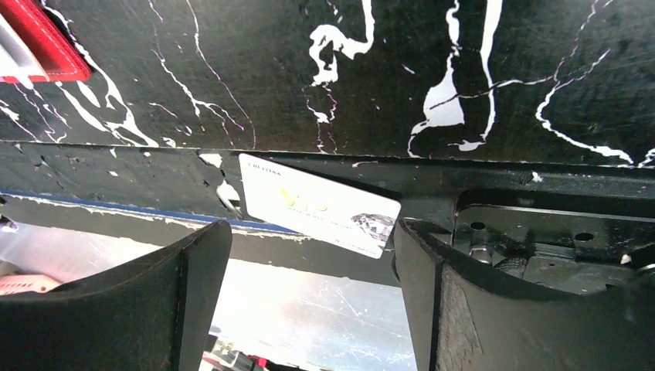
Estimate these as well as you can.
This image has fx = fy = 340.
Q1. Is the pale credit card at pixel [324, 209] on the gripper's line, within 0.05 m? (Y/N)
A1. Y

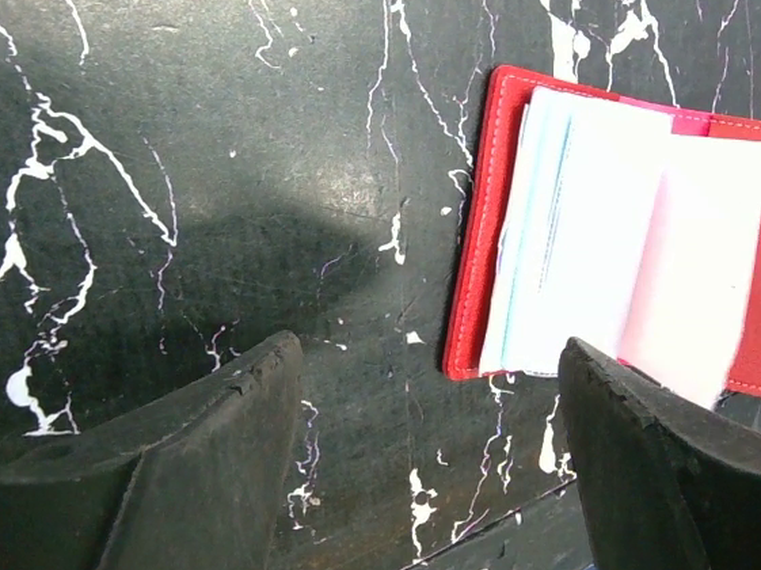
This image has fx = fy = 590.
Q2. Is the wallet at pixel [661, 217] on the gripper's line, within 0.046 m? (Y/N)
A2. N

